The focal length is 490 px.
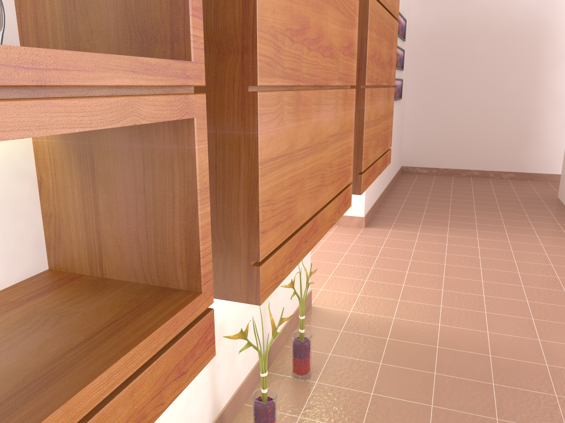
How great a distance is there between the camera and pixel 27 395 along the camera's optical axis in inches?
19.8

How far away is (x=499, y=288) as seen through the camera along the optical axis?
3.06 meters

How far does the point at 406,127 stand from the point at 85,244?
21.6 ft

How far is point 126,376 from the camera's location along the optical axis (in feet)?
1.91

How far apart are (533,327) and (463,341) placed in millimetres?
445

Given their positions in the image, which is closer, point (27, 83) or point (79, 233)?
point (27, 83)

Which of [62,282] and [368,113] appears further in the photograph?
[368,113]

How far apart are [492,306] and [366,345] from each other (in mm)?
907

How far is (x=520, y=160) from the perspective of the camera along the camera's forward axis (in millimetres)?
6549

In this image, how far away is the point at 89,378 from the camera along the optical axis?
0.53 metres

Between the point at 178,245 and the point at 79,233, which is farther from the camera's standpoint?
the point at 79,233

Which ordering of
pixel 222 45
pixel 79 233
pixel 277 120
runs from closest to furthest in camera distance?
pixel 79 233 < pixel 222 45 < pixel 277 120

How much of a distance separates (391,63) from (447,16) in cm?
461

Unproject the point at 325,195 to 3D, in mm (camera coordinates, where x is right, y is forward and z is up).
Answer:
(125, 1426, 47)

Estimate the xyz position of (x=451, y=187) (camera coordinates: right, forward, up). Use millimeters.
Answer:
(2097, 6087, 299)

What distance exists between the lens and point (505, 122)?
21.3 feet

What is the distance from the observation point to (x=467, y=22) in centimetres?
637

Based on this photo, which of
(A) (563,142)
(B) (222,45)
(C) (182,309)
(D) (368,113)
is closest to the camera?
(C) (182,309)

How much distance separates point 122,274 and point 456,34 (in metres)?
6.66

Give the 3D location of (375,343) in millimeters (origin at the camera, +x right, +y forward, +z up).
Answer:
(458, 2408, -653)

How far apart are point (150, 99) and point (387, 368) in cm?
193

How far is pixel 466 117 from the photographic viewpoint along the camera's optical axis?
6.64m

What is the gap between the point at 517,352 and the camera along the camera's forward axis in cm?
233
